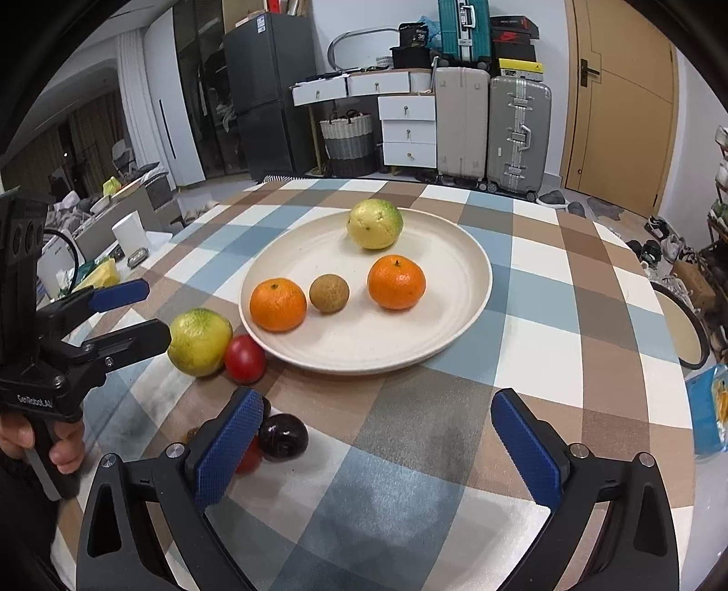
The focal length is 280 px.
Q1. Tell me which is smaller in real life, the small brown fruit located at column 329, row 293 or the yellow-green fruit located at column 374, row 224.
A1. small brown fruit

Q2. in the frame, does the yellow-green fruit located at column 374, row 224 sit left or right of the red fruit located at column 245, row 358?
A2. right

Q3. Imagine the robot picked up the yellow-green fruit located at column 374, row 224 and placed it at the large green-yellow fruit located at column 199, row 335. Would it have moved the object closer to the camera or farther from the camera?
A3. closer

